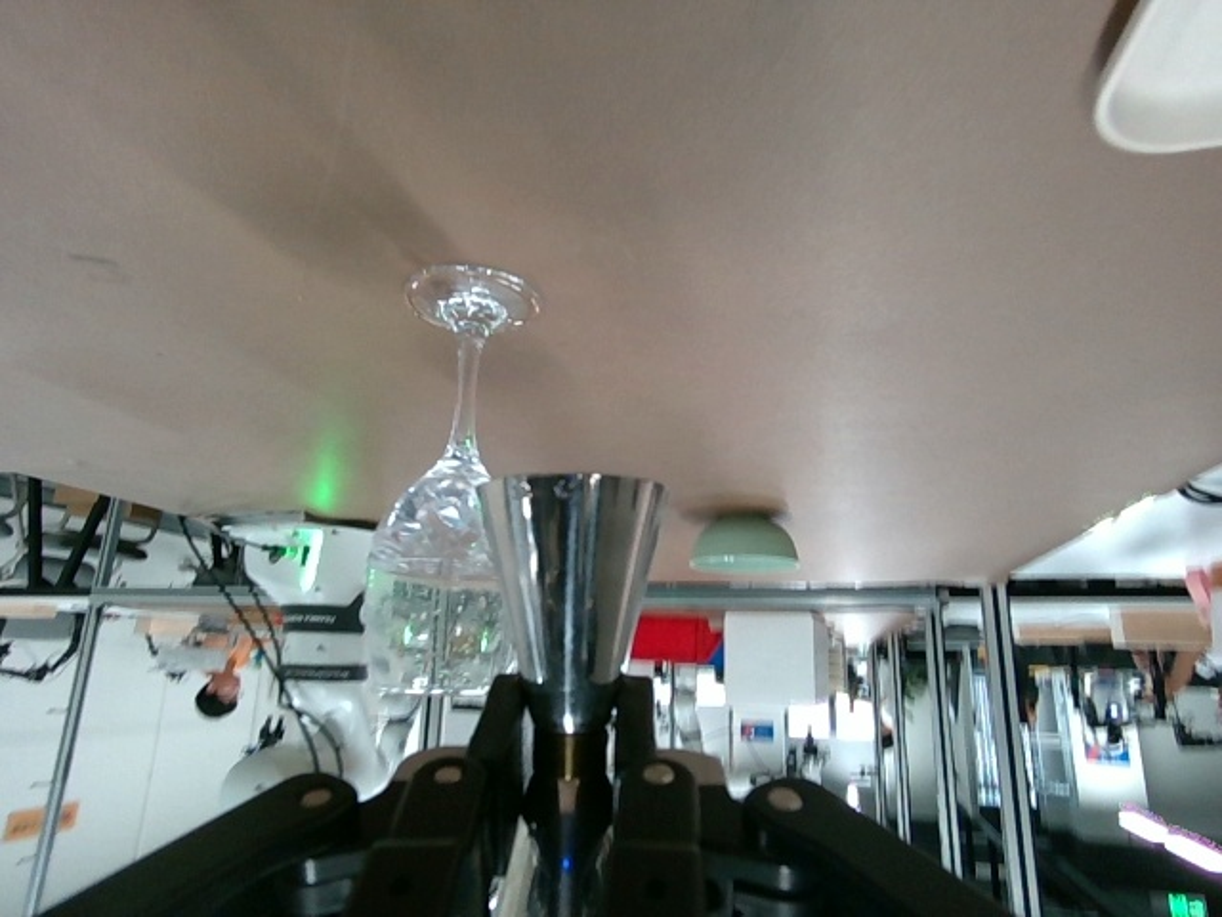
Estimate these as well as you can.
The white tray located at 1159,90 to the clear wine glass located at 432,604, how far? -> About 32.8 centimeters, straight-line.
